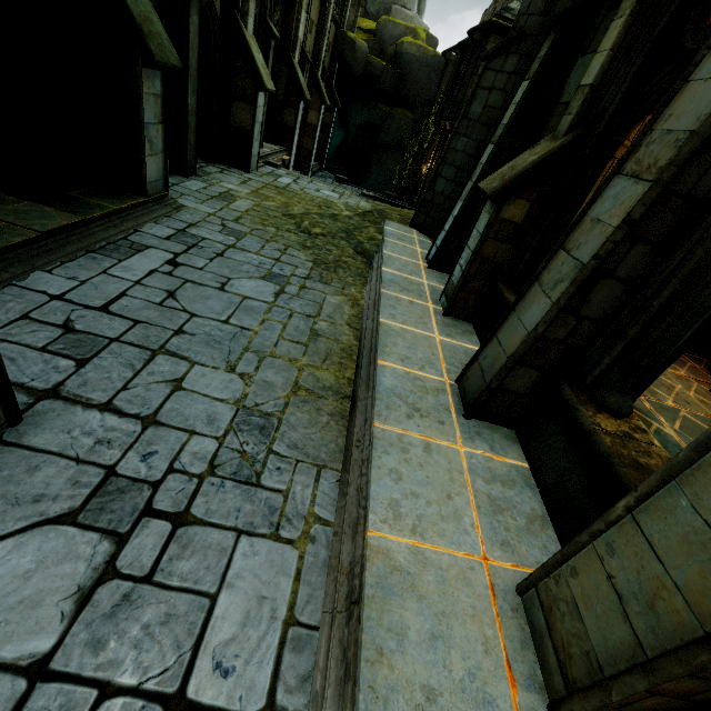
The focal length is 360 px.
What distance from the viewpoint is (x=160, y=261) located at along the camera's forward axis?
552cm

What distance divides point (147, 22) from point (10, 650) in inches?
311

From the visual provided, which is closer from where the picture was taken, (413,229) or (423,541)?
(423,541)

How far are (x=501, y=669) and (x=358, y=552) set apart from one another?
1079 mm

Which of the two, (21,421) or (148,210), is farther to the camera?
(148,210)

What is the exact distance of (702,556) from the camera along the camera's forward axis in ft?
5.14

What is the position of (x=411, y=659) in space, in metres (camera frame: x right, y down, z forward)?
(0.33, 1.77, 2.07)

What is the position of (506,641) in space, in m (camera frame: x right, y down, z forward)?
(0.97, 1.85, 2.29)

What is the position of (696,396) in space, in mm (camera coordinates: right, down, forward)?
(4789, 570, 5000)

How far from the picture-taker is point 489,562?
2701 millimetres

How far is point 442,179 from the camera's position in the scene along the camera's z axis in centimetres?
986

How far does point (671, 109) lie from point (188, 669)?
513 cm

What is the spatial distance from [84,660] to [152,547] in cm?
61

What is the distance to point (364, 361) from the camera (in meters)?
4.79

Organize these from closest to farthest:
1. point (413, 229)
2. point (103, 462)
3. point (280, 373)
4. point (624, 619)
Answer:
1. point (624, 619)
2. point (103, 462)
3. point (280, 373)
4. point (413, 229)

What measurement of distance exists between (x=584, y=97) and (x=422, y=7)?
157 feet

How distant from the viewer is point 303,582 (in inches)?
98.3

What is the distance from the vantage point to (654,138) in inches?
113

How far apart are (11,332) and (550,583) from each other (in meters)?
5.17

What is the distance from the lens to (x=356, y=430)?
12.2 ft

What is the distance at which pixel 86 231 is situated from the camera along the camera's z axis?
17.4 feet

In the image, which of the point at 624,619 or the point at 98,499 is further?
the point at 98,499

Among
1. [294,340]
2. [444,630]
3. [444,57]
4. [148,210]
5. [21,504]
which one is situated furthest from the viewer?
[444,57]
